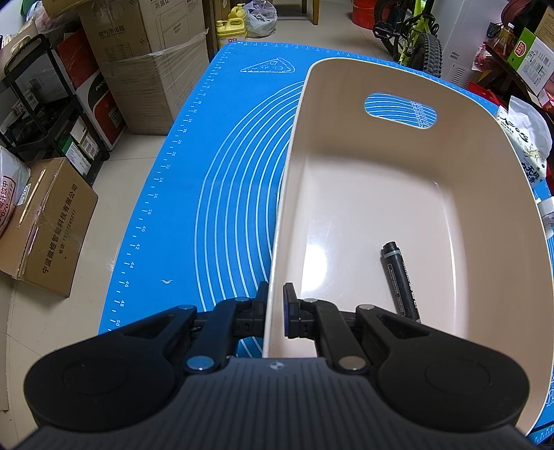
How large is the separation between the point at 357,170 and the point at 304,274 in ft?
0.441

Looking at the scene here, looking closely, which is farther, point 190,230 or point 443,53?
point 443,53

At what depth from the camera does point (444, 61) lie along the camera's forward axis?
97.4 cm

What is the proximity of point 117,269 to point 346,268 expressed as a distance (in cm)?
22.3

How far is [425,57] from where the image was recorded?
442 millimetres

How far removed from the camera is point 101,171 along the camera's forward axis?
0.831 meters

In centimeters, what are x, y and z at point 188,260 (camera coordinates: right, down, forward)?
(-8.2, 3.1, 22.9)

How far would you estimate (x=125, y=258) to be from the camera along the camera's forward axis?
226 millimetres

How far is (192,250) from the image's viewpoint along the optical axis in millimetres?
233

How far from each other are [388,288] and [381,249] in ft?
0.129

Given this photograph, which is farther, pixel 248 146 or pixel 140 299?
pixel 248 146

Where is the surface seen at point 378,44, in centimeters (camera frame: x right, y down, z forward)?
(68.7, -123.8, 133.8)

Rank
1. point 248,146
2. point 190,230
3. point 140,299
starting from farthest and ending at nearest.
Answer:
point 248,146, point 190,230, point 140,299

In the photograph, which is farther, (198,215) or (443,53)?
(443,53)

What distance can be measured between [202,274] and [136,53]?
750 mm

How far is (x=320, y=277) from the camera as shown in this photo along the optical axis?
0.223 metres

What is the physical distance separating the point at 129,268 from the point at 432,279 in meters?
0.302

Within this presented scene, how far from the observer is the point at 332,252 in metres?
0.234

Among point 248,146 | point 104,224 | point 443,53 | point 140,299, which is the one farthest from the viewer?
point 443,53

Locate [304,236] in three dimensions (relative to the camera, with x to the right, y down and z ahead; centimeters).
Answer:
(2.5, 0.9, 23.9)

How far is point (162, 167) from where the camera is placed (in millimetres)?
273

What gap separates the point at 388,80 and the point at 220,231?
215 mm

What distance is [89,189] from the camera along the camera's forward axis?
0.712 m
